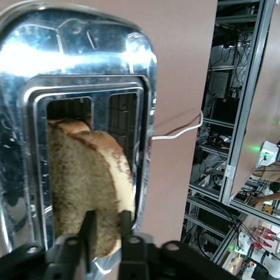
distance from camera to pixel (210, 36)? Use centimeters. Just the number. 66.1
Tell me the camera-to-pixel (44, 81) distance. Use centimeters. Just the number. 12.4
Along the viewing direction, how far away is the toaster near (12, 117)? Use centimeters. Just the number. 11.7
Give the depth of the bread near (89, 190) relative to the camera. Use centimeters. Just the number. 14.6
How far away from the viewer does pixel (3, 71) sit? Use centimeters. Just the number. 10.8
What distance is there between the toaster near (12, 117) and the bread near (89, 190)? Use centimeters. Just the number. 6.5
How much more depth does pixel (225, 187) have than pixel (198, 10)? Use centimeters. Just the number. 87.3
